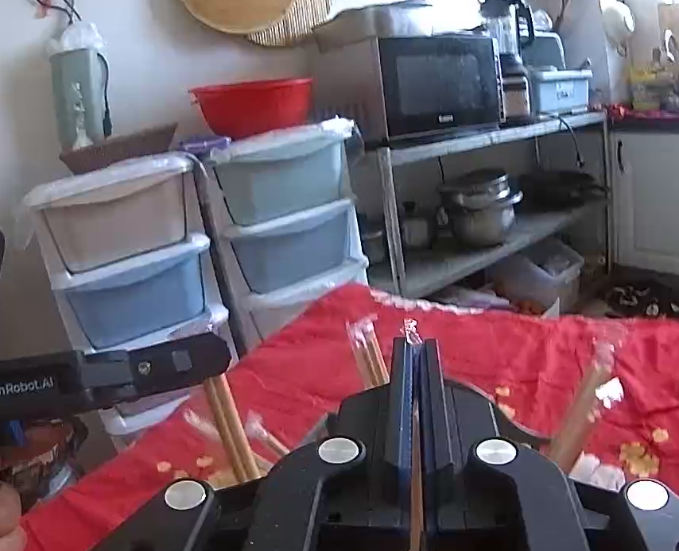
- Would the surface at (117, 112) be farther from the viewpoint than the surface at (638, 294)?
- no
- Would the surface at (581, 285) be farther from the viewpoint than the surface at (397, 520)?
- yes
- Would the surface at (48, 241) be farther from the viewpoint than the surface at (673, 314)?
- no
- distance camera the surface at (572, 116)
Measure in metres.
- approx. 1.57 m
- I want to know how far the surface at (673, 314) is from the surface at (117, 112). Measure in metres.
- approx. 1.95 m
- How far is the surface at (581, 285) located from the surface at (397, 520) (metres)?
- approx. 1.86 m
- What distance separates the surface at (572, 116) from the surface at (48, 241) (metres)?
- approx. 1.69 m
